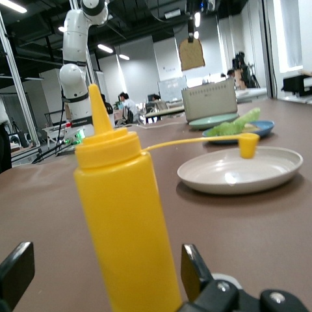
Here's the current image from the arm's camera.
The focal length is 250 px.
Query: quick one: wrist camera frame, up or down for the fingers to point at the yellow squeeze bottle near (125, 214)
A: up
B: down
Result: A
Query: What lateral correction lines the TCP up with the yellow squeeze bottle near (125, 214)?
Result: right 1.0cm
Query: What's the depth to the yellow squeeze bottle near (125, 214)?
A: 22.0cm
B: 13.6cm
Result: B
